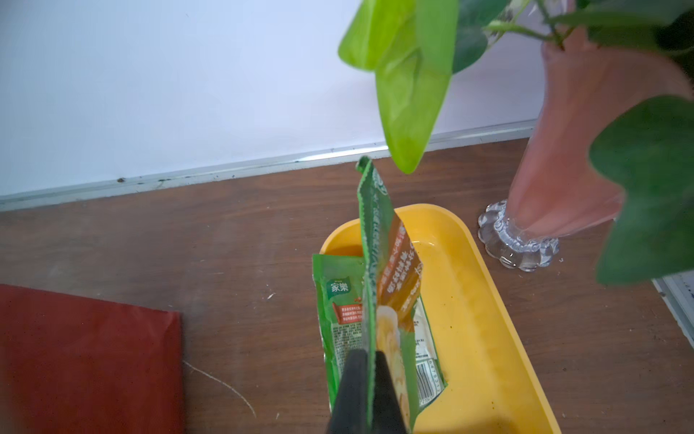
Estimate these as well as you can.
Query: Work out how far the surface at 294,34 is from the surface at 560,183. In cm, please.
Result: 30.5 cm.
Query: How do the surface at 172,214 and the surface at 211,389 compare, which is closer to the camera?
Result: The surface at 211,389.
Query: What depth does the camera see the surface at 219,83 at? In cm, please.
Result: 32.6 cm.
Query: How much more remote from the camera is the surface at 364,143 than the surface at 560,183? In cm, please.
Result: 24.2 cm.
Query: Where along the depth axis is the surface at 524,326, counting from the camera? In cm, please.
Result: 27.1 cm.
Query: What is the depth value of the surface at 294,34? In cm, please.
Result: 28.5 cm.
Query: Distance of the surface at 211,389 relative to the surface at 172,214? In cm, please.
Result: 27.3 cm.
